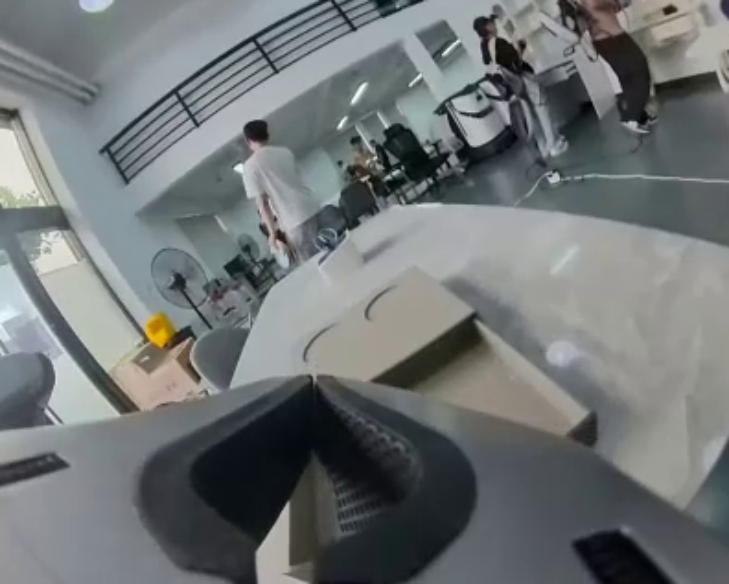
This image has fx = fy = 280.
the box located at <394, 321> camera range: 0.3 m
closer to camera (point <168, 210> vs point <538, 70>): Point <538, 70>
point <243, 37> depth: 2.8 m
far object point <247, 23> vs point <411, 339>: Point <247, 23>
depth reading for point <151, 365>: 2.1 m
point <207, 13> camera range: 2.5 m
spatial distance point <247, 23> to point <411, 339>: 4.9 m
